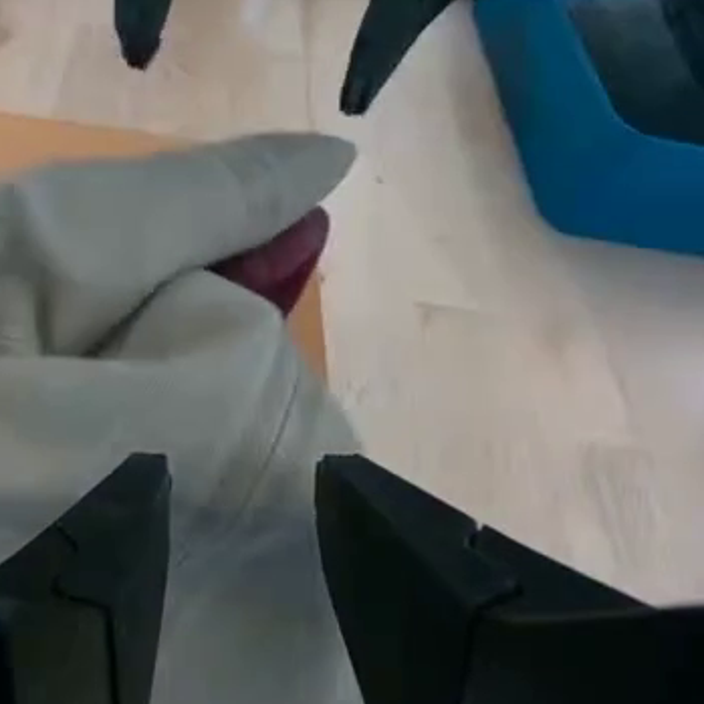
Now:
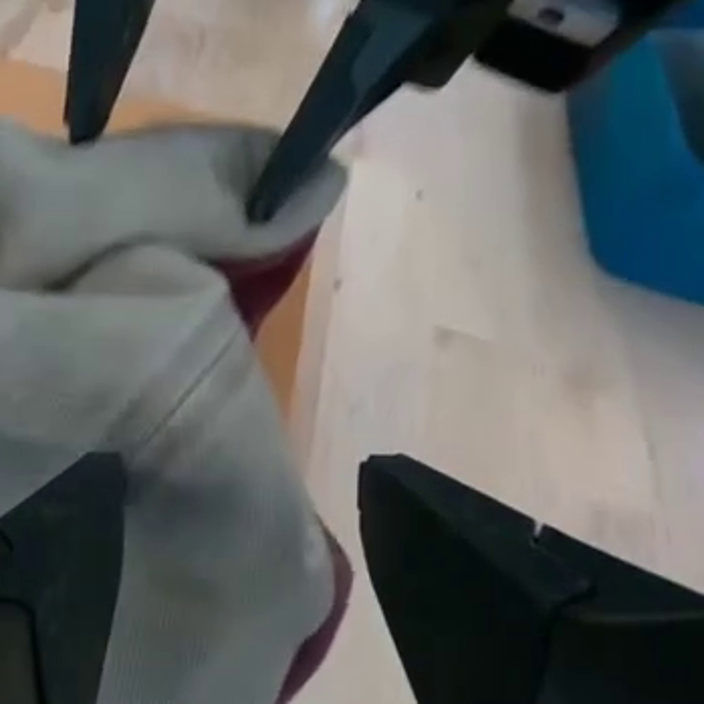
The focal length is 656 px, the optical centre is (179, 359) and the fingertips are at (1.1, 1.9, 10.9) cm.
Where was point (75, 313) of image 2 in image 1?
[159, 375]
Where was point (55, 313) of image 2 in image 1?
[140, 378]
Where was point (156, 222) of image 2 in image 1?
[192, 253]
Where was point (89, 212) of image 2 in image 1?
[132, 257]
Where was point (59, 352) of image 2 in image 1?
[154, 416]
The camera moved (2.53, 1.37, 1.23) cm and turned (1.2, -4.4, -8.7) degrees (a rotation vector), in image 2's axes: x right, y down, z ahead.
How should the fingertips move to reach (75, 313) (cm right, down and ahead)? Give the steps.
In image 1: (159, 375)
Lens distortion: small
With the camera's turn undone = (159, 375) rotated by (-1.2, 4.4, 8.7) degrees = (206, 389)
Parallax in x = 206 − 75 = 131 px
Pixels from centre = 206 − 179 = 27 px
Depth = (focal length × move right − pixels from centre × move ahead) / parallax = (656 × 2.53 − 27 × 1.23) / 131 = (1659.68 − 33.21) / 131 = 1626.47 / 131 = 12.4 cm
Right of the camera = (x − centre x) × depth / focal length = (75 − 179) × 12.4 / 656 = -2.0 cm
Down from the camera = (y − centre y) × depth / focal length = (313 − 359) × 12.4 / 656 = -0.9 cm
Offset = (right, down, depth) − fingertips = (-2.0, -0.9, 12.4) − (1.1, 1.9, 10.9) = (-3.1, -2.8, 1.5) cm
Would closing now pinch that exact spot? no
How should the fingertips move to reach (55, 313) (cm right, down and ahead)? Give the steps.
In image 1: (140, 378)
Lens distortion: small
With the camera's turn undone = (140, 378) rotated by (-1.2, 4.4, 8.7) degrees = (187, 389)
Parallax in x = 187 − 55 = 132 px
Pixels from centre = 187 − 179 = 8 px
Depth = (focal length × move right − pixels from centre × move ahead) / parallax = (656 × 2.53 − 8 × 1.23) / 132 = (1659.68 − 9.84) / 132 = 1649.84 / 132 = 12.5 cm
Right of the camera = (x − centre x) × depth / focal length = (55 − 179) × 12.5 / 656 = -2.4 cm
Down from the camera = (y − centre y) × depth / focal length = (313 − 359) × 12.5 / 656 = -0.9 cm
Offset = (right, down, depth) − fingertips = (-2.4, -0.9, 12.5) − (1.1, 1.9, 10.9) = (-3.5, -2.8, 1.6) cm
Would closing now pinch that exact spot? no
